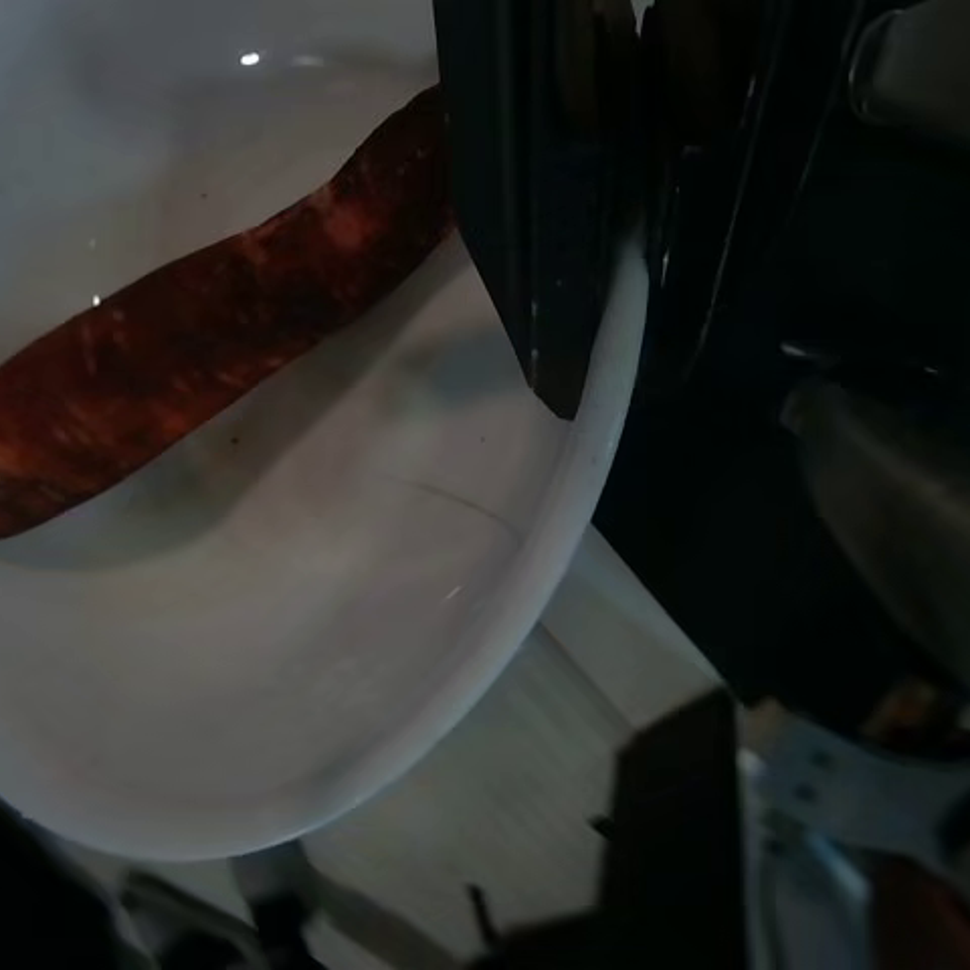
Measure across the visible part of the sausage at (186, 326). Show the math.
Real size ≈ 2.5 cm
Edges: (152, 272), (233, 402)
Size in pixels = √((233 − 152)² + (402 − 272)²) = 153 px
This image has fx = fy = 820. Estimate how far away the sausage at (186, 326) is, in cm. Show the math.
Depth = focal length × real size / size in pixels = 820 × 2.5 / 153 = 13.4 cm
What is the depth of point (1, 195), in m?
0.164
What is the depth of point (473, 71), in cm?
6.2
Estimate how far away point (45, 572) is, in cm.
15.0
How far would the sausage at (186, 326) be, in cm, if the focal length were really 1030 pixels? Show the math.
Depth = focal length × real size / size in pixels = 1030 × 2.5 / 153 = 16.8 cm
